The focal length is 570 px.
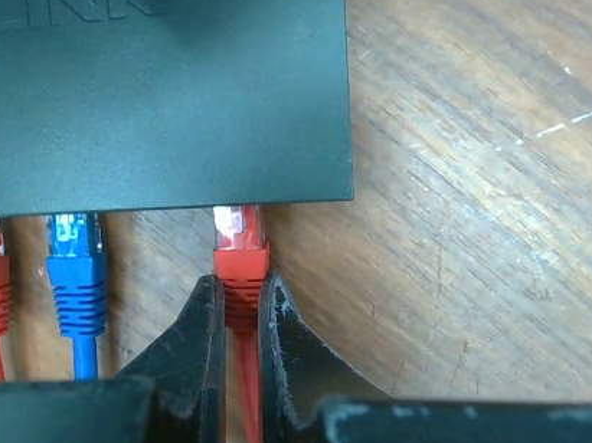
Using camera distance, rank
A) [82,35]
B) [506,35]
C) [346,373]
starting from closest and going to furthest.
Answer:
[346,373], [82,35], [506,35]

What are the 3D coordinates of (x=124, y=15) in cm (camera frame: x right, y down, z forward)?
(-3.5, -4.3, 11.3)

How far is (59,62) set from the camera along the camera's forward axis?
0.114 m

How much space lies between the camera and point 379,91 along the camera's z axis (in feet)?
0.486

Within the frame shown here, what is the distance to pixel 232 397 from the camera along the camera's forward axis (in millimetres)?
157

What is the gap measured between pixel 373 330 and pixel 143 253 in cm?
6.7

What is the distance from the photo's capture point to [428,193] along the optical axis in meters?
0.150

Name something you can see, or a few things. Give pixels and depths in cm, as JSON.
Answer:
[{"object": "red plug", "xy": [241, 246], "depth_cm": 13.5}]

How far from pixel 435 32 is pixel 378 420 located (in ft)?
0.414

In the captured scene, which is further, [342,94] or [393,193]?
[393,193]

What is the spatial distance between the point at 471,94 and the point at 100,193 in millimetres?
94

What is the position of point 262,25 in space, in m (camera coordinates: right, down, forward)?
(-0.007, -0.040, 0.115)

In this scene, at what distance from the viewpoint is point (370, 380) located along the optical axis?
0.270 feet

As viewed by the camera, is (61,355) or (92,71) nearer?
(92,71)

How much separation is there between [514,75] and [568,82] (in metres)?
0.013

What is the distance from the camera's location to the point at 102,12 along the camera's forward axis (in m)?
0.113

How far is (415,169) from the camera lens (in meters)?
0.150

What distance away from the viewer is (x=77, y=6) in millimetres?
113
